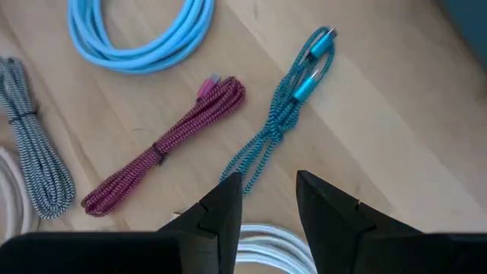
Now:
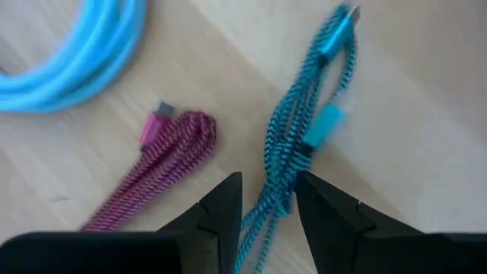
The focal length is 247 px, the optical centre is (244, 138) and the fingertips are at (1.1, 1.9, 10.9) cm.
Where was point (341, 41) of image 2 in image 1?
[323, 46]
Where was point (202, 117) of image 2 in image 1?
[237, 83]
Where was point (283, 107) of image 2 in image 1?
[285, 81]
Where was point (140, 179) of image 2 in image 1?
[193, 117]
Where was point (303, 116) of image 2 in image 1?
[295, 87]
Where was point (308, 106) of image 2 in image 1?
[300, 82]
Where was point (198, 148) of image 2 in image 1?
[232, 101]
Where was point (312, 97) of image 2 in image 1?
[303, 76]
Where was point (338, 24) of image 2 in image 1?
[322, 37]
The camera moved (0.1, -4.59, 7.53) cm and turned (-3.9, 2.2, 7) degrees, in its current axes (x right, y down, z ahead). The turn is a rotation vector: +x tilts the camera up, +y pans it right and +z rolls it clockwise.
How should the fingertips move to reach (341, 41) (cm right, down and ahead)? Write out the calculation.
Match in image 1: (323, 46)
Lens distortion: small
Corrected for the turn = (323, 46) rotated by (3.9, -2.2, -7) degrees = (302, 19)
Parallax in x = 302 - 341 = -39 px
Pixels from centre = 302 - 244 = 58 px
Depth = (focal length * move right - pixels from centre * move ahead) / parallax = (247 * 0.1 - 58 * 7.53) / (-39) = (24.7 - 436.74) / (-39) = -412.04 / (-39) = 10.6 cm
Right of the camera = (x - centre x) * depth / focal length = (341 - 244) * 10.6 / 247 = 4.2 cm
Down from the camera = (y - centre y) * depth / focal length = (41 - 138) * 10.6 / 247 = -4.2 cm
Offset = (right, down, depth) - fingertips = (4.2, -4.2, 10.6) - (1.1, 1.9, 10.9) = (3.1, -6.1, -0.3) cm
Between the fingers? no
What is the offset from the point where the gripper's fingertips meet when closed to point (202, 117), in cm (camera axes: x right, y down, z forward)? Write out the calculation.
Match in image 1: (237, 83)
Lens distortion: small
Corrected for the turn = (237, 83) rotated by (3.9, -2.2, -7) degrees = (219, 67)
Parallax in y = 67 - 117 = -50 px
Pixels from centre = 67 - 138 = -71 px
Depth = (focal length * move down - pixels from centre * move ahead) / parallax = (247 * (-4.59) - (-71) * 7.53) / (-50) = (-1133.73 - (-534.63)) / (-50) = -599.1 / (-50) = 12.0 cm
Right of the camera = (x - centre x) * depth / focal length = (202 - 244) * 12.0 / 247 = -2.0 cm
Down from the camera = (y - centre y) * depth / focal length = (117 - 138) * 12.0 / 247 = -1.0 cm
Offset = (right, down, depth) - fingertips = (-2.0, -1.0, 12.0) - (1.1, 1.9, 10.9) = (-3.1, -2.9, 1.1) cm
Between the fingers? no
